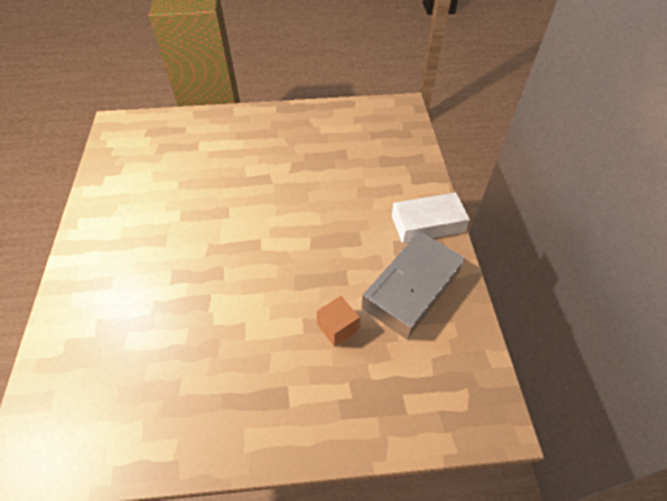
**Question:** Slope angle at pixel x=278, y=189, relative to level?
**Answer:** about 0°

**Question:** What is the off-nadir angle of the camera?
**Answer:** about 36°

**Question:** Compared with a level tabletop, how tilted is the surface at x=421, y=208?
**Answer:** about 0°

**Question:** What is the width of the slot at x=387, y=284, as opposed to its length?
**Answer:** about 2.2 cm

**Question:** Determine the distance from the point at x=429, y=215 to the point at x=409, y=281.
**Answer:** about 19.8 cm

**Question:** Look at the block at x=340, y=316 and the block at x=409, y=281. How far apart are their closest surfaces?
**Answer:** about 3.8 cm

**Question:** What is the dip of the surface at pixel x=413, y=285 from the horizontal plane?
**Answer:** about 1°

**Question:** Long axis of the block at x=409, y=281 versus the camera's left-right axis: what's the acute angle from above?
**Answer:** about 51°

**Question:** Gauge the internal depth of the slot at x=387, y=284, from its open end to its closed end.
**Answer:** about 0.4 cm

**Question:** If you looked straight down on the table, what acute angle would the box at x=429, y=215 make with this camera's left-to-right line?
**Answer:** about 12°

